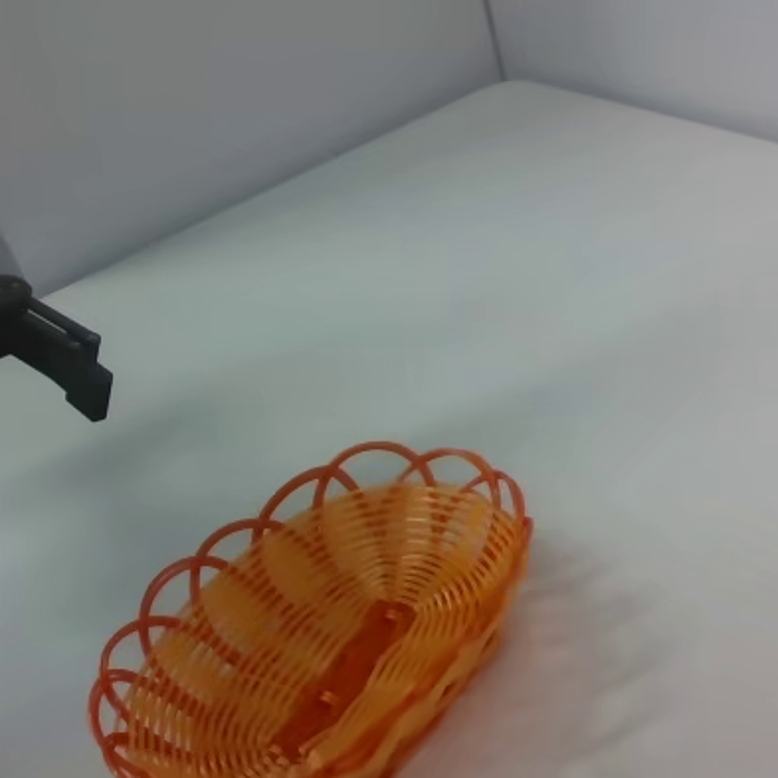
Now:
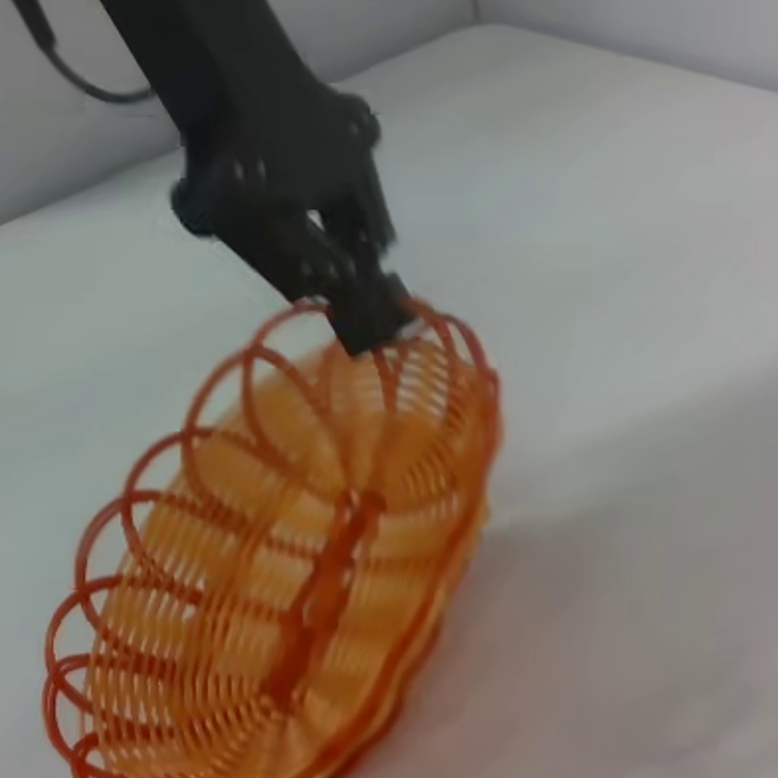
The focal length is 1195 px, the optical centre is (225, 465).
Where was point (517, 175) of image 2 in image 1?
[540, 232]
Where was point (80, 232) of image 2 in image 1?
[130, 297]
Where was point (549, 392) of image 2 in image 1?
[570, 446]
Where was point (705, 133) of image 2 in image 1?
[718, 187]
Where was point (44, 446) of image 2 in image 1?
[104, 506]
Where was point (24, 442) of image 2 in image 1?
[86, 503]
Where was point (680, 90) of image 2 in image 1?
[694, 143]
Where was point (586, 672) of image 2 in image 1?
[605, 710]
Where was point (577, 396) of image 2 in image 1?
[596, 449]
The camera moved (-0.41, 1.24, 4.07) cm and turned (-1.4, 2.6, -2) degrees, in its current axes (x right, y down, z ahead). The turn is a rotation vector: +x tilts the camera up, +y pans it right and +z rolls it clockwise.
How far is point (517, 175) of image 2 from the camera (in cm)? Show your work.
In image 1: (540, 232)
Lens distortion: small
Without the rotation = (540, 232) rotated by (1.4, -2.6, 2) degrees = (492, 214)
Disparity in y = 214 - 175 = 39 px
Pixels from centre = 214 - 465 = -251 px
Depth = (focal length × move down - pixels from centre × move ahead) / disparity = (1195 × 1.24 - (-251) × 4.07) / 39 = (1481.8 - (-1021.57)) / 39 = 2503.37 / 39 = 64.2 cm
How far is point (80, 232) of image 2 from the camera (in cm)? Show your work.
In image 1: (130, 297)
Lens distortion: small
Without the rotation = (130, 297) rotated by (1.4, -2.6, 2) degrees = (81, 262)
Disparity in y = 262 - 232 = 30 px
Pixels from centre = 262 - 465 = -203 px
Depth = (focal length × move down - pixels from centre × move ahead) / disparity = (1195 × 1.24 - (-203) × 4.07) / 30 = (1481.8 - (-826.21)) / 30 = 2308.01 / 30 = 76.9 cm
